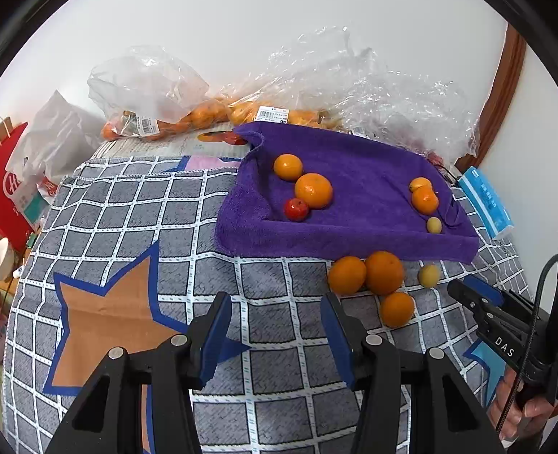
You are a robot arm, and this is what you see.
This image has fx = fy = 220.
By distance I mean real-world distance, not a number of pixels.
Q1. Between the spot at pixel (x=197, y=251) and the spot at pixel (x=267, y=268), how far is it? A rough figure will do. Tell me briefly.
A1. My estimate is 6 centimeters.

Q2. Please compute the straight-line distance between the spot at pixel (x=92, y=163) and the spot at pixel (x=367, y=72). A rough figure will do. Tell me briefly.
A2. Estimated: 50 centimeters.

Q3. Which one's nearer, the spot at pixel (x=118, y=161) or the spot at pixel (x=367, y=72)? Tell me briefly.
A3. It looks like the spot at pixel (x=118, y=161) is nearer.

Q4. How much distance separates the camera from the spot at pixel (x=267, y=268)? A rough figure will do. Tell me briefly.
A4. 19 centimeters.

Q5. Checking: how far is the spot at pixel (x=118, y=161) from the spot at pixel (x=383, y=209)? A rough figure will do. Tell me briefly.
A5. I get 38 centimeters.

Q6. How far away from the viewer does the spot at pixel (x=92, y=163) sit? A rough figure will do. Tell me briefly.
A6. 24 centimeters.

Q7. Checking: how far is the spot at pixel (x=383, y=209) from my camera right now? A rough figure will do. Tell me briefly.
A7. The depth is 27 centimeters.

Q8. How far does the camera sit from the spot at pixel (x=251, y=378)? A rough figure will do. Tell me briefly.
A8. Looks like 13 centimeters.

